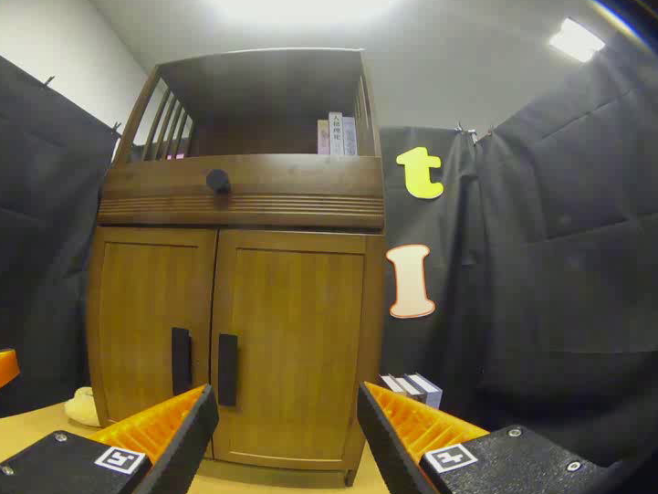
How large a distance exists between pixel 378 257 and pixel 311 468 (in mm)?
443

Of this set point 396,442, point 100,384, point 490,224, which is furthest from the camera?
point 490,224

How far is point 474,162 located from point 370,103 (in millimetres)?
743

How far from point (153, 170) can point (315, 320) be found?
0.433m

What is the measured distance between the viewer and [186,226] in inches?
18.19

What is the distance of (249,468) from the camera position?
0.384m

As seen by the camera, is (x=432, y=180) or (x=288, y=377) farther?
(x=432, y=180)

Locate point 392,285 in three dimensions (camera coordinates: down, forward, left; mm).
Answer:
(157, 1051, -237)

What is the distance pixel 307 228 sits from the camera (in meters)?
0.471

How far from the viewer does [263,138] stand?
0.784 metres

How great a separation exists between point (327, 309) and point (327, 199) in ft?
0.653

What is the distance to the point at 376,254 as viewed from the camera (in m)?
0.458

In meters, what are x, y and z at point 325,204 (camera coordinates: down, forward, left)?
(-0.079, 0.473, 0.005)

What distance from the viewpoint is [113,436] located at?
0.218 ft

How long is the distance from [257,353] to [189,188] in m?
0.343

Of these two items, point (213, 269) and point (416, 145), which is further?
point (416, 145)

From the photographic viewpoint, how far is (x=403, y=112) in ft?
4.986

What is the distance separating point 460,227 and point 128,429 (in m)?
1.168

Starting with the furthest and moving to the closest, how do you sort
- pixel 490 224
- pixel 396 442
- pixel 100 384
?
pixel 490 224 > pixel 100 384 > pixel 396 442

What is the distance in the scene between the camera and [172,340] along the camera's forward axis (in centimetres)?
40.1

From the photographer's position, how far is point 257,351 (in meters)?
0.420

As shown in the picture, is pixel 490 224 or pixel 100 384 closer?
pixel 100 384

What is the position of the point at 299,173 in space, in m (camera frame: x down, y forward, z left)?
(-0.141, 0.484, 0.047)
